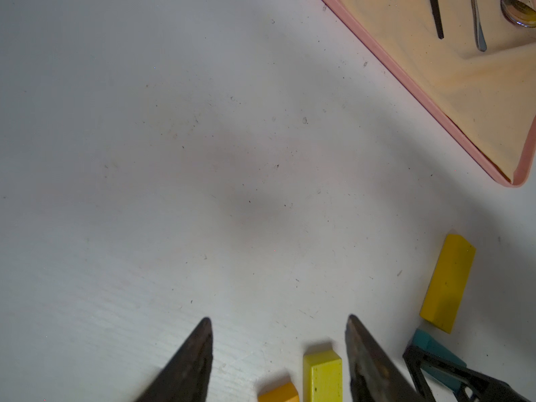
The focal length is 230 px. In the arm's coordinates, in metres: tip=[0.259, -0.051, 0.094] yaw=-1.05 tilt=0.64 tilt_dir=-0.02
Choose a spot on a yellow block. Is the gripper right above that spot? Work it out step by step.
Yellow block: pixel (440, 305)
Spot straight below the gripper: (237, 276)
Error right in the image: about 0.198 m
Error up in the image: about -0.040 m
Image right, in the arm's axes = (cos(yaw), sin(yaw)) = (cos(-1.05), sin(-1.05)) = (0.498, -0.867)
Image up, in the arm's axes = (-sin(yaw), cos(yaw)) = (0.867, 0.498)
Move = error right * image right + error up * image up = 0.198 * (0.498, -0.867) + (-0.040) * (0.867, 0.498) = (0.064, -0.192) m
New position = tip + move = (0.259, -0.051) + (0.064, -0.192) = (0.323, -0.243) m
Distance to move = sqrt(0.064^2 + (-0.192)^2) = 0.202 m
Lined up (within 0.02 m)? 0.202 >= 0.02, so no
